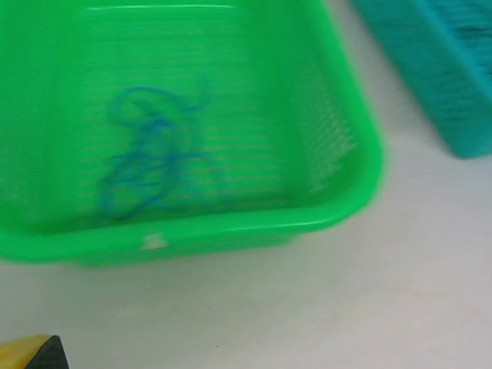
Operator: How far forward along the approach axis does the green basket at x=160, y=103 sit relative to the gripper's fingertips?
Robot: roughly 33.5 centimetres
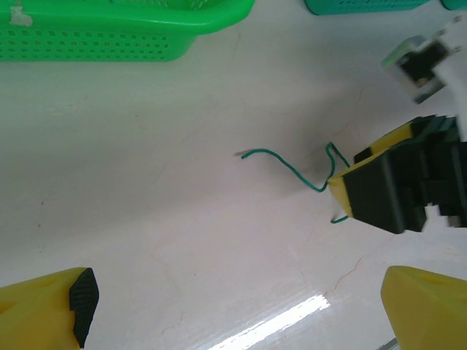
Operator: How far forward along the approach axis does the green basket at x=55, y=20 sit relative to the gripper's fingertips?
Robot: roughly 9.9 centimetres
